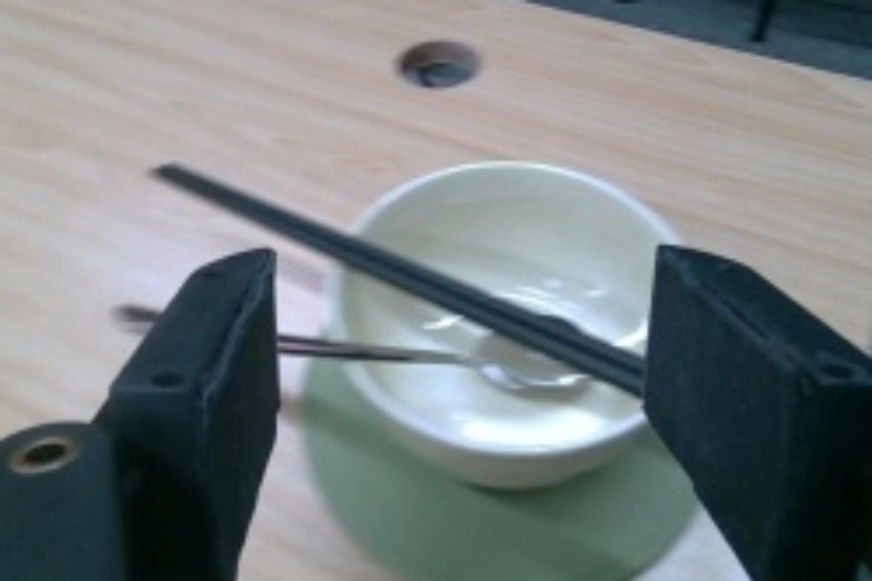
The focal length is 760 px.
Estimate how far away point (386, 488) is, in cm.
27.7
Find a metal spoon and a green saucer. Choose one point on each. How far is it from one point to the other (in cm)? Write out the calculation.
Metal spoon: pixel (509, 365), depth: about 28.6 cm
Green saucer: pixel (499, 547), depth: about 26.1 cm
Offset in the image plane: about 5.9 cm
Depth offset = 28.6 - 26.1 = 2.5 cm
Total distance = sqrt(offset in the image plane^2 + depth offset^2) = sqrt(5.9^2 + 2.5^2) = 6.4 cm
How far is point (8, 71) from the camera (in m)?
0.474
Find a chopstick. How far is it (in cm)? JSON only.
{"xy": [467, 295], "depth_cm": 28.3}
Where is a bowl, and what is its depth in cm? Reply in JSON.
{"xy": [527, 229], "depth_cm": 29.9}
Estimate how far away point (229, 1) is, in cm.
51.5
